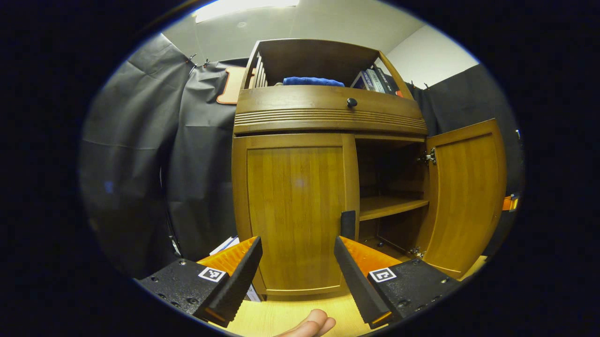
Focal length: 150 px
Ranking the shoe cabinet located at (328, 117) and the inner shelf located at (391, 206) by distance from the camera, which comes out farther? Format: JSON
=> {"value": "inner shelf"}
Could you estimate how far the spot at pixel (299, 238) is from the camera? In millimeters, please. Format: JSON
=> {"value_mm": 284}
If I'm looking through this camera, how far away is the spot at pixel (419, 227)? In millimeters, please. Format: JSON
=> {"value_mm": 351}
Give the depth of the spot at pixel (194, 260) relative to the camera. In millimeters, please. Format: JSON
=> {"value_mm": 434}
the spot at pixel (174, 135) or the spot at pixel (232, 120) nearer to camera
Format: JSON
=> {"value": "spot at pixel (174, 135)"}
